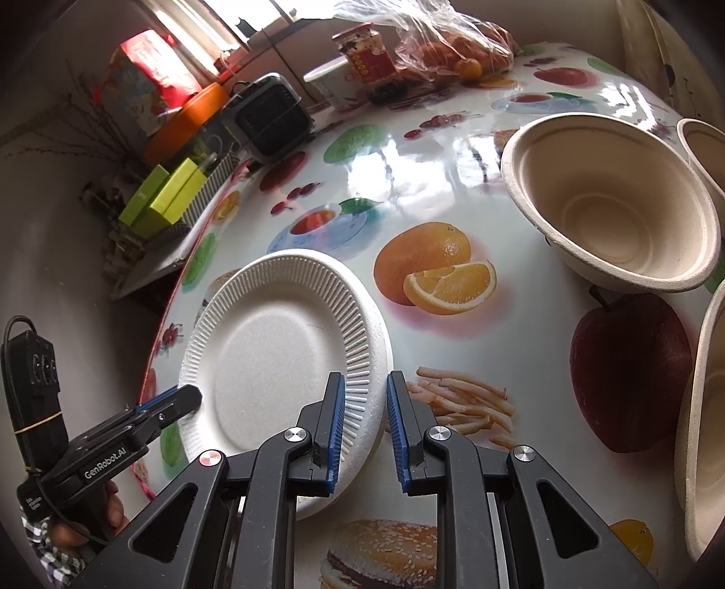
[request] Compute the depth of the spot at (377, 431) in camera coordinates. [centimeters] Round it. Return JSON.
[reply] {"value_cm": 11}
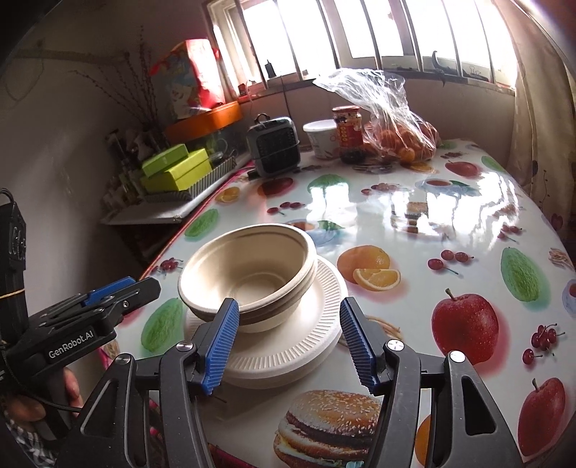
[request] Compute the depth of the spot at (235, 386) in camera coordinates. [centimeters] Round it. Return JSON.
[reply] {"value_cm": 18}
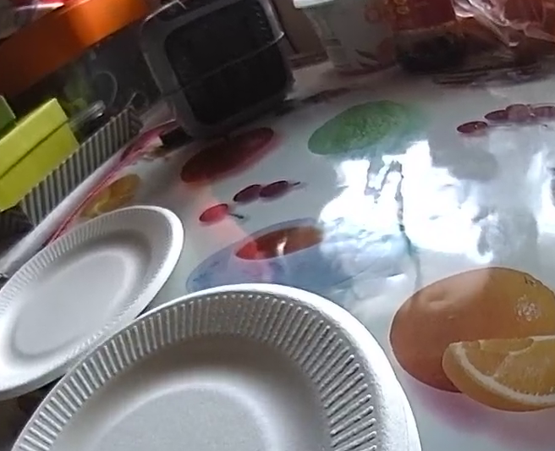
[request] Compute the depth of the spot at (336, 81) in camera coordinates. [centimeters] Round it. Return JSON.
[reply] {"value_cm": 50}
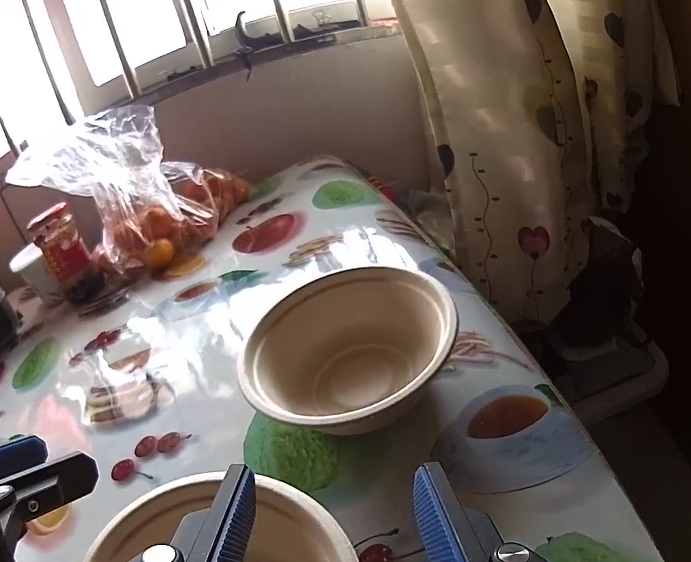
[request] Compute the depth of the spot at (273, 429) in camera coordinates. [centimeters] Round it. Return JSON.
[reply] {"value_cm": 25}
